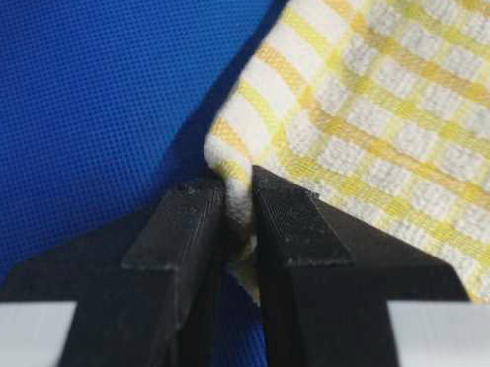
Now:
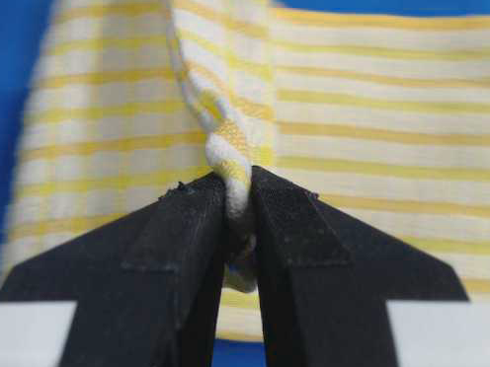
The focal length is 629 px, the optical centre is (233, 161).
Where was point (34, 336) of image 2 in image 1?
on the gripper
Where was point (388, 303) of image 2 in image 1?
on the gripper
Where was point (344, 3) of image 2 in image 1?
out of view
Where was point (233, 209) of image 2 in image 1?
moved
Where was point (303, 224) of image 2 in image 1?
on the gripper
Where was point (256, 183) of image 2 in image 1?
on the gripper
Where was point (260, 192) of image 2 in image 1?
on the gripper
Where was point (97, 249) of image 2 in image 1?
on the gripper
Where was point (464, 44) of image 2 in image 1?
out of view
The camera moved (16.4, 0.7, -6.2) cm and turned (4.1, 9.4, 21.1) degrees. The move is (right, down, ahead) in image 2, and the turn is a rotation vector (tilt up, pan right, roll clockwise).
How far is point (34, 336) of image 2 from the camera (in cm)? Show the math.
Match in image 1: it moves with the camera, so can't triangulate
Depth ≈ 7.0 cm
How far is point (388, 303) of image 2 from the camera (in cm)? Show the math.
Match in image 1: it moves with the camera, so can't triangulate
Depth ≈ 8.5 cm
